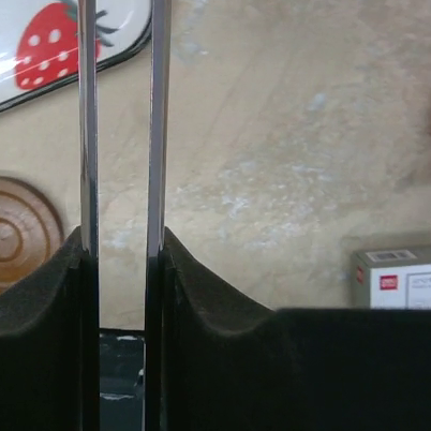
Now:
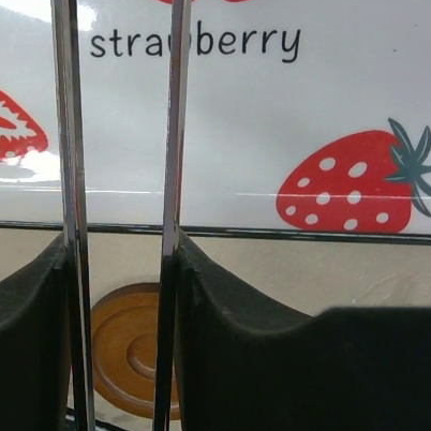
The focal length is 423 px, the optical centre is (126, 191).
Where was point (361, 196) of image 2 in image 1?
[66, 52]
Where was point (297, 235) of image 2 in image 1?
[32, 94]
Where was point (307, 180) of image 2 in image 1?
[28, 57]
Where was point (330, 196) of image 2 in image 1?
[47, 61]
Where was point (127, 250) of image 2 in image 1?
out of view
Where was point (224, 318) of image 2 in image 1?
on the gripper
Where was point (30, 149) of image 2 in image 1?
out of view
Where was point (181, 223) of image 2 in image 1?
out of view
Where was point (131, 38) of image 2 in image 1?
out of view
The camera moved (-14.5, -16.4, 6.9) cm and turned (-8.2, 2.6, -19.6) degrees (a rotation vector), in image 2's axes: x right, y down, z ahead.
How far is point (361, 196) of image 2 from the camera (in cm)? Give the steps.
Same point in image 1: (66, 52)
Lens distortion: small
Corrected for the turn = (66, 52) rotated by (8.2, -2.6, 19.6) degrees = (107, -35)
Disparity in x = 107 - 361 = -254 px
Pixels from centre = 107 - 126 = -19 px
Depth = (focal length × move right - pixels from centre × move ahead) / disparity = (423 × (-14.5) - (-19) × 6.9) / (-254) = (-6133.5 - (-131.1)) / (-254) = -6002.4 / (-254) = 23.6 cm
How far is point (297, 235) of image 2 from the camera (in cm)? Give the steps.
Same point in image 1: (32, 94)
Lens distortion: small
Corrected for the turn = (32, 94) rotated by (8.2, -2.6, 19.6) degrees = (58, -4)
Disparity in x = 58 - 297 = -239 px
Pixels from centre = 58 - 126 = -68 px
Depth = (focal length × move right - pixels from centre × move ahead) / disparity = (423 × (-14.5) - (-68) × 6.9) / (-239) = (-6133.5 - (-469.2)) / (-239) = -5664.3 / (-239) = 23.7 cm
